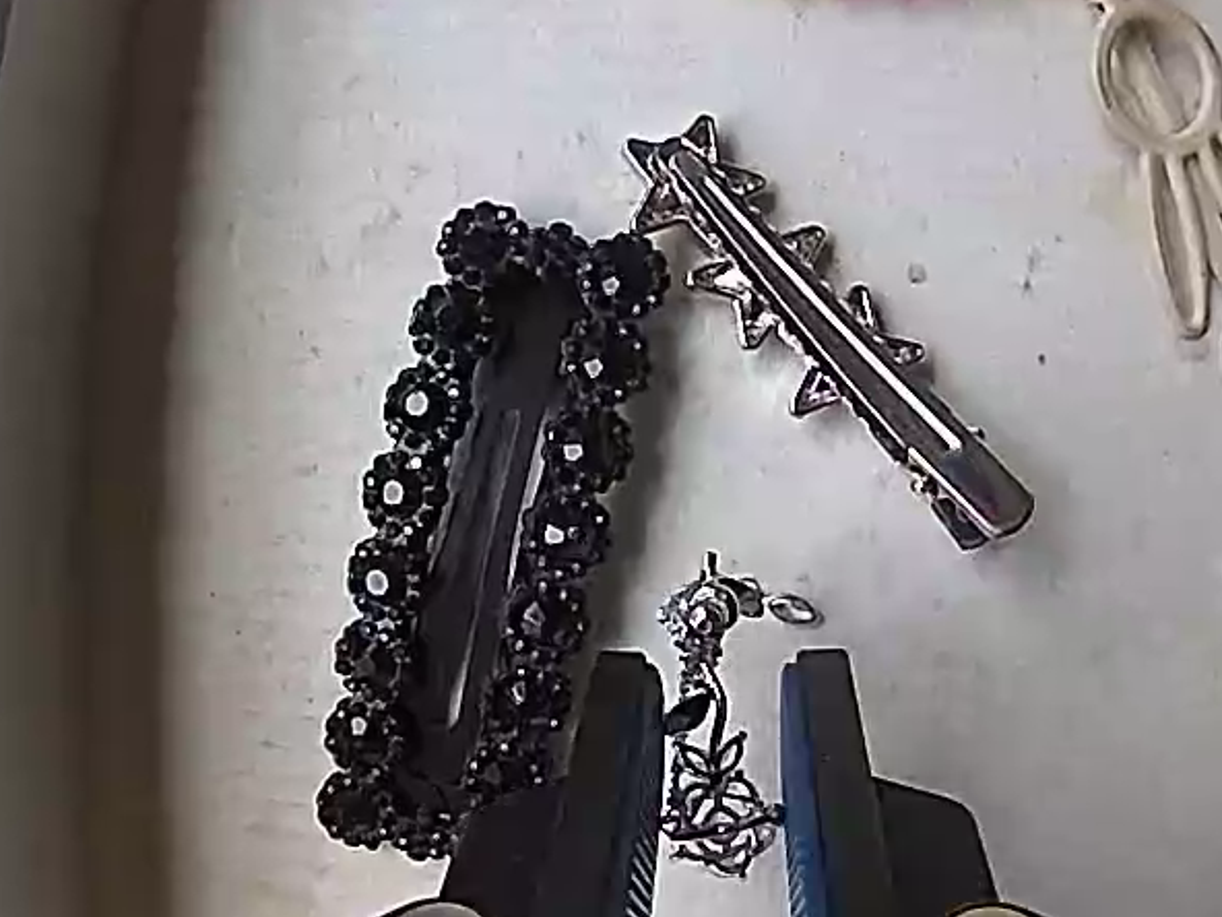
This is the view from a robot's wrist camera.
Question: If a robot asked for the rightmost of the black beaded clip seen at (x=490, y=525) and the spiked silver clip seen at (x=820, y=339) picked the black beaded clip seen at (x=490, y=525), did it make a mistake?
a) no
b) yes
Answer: b

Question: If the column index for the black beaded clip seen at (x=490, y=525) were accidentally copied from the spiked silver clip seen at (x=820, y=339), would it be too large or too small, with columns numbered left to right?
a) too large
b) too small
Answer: a

